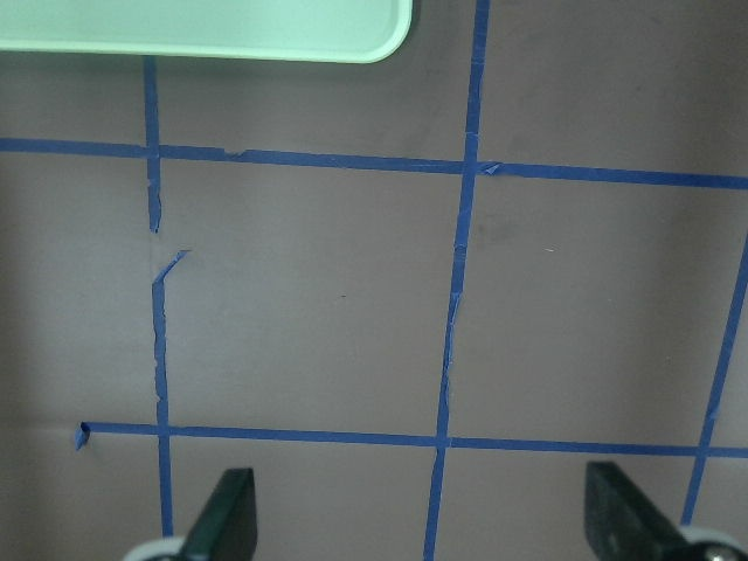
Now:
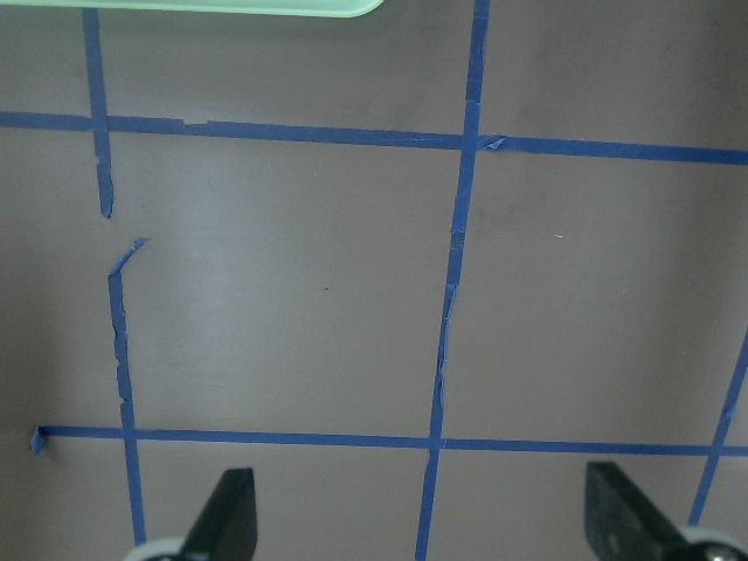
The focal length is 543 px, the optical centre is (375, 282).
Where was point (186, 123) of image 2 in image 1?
[226, 151]
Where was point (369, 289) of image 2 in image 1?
[382, 297]
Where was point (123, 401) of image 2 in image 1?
[159, 399]
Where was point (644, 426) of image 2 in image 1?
[634, 426]
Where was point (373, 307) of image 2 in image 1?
[385, 314]
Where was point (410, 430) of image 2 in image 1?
[419, 429]
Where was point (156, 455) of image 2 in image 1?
[186, 451]
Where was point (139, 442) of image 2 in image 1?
[172, 438]
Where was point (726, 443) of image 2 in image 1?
[711, 444]
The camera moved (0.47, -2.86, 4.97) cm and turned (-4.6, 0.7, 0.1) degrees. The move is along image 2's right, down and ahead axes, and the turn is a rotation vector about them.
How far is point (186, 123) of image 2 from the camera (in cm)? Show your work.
Match in image 1: (226, 151)
Lens distortion: small
With the camera's turn undone = (226, 151) rotated by (4.6, -0.7, -0.1) degrees = (215, 104)
Parallax in x = 215 − 186 = 29 px
Pixels from centre = 215 − 375 = -160 px
Depth = (focal length × move right − pixels from centre × move ahead) ÷ parallax = (543 × 0.47 − (-160) × 4.97) ÷ 29 = (255.21 − (-795.2)) ÷ 29 = 1050.41 ÷ 29 = 36.2 cm
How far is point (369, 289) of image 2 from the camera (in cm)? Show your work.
Match in image 1: (382, 297)
Lens distortion: small
With the camera's turn undone = (382, 297) rotated by (4.6, -0.7, -0.1) degrees = (375, 253)
Parallax in y = 253 − 289 = -36 px
Pixels from centre = 253 − 282 = -29 px
Depth = (focal length × move down − pixels from centre × move ahead) ÷ parallax = (543 × (-2.86) − (-29) × 4.97) ÷ (-36) = (-1552.98 − (-144.13)) ÷ (-36) = -1408.85 ÷ (-36) = 39.1 cm
